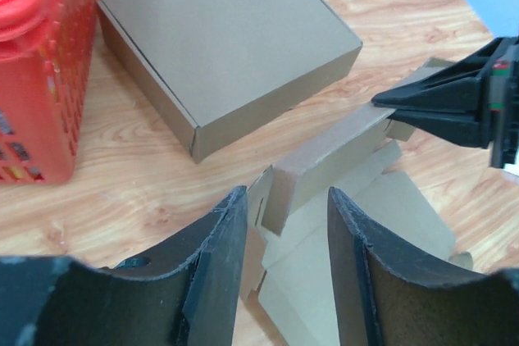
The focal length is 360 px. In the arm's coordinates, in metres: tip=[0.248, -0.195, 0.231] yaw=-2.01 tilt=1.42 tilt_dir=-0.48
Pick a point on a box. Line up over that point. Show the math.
Box: pixel (229, 42)
Spot straight below the gripper: (220, 285)
Offset right in the picture: about -0.024 m, after correcting for the viewing angle (in raw pixels, the point is right of the landing spot)
Offset up in the picture: about 0.245 m
Picture right, in the arm's axes = (cos(yaw), sin(yaw)) = (cos(-2.01), sin(-2.01)) = (-0.425, -0.905)
Picture up, in the arm's axes = (-sin(yaw), cos(yaw)) = (0.905, -0.425)
Move = offset right * picture right + offset up * picture up = -0.024 * (-0.425, -0.905) + 0.245 * (0.905, -0.425) = (0.232, -0.082) m
Target = tip + move = (0.248, -0.195) + (0.232, -0.082) = (0.480, -0.277) m
Distance to move = sqrt(0.232^2 + (-0.082)^2) = 0.246 m
Lined up already (within 0.02 m)? 0.246 >= 0.02, so no
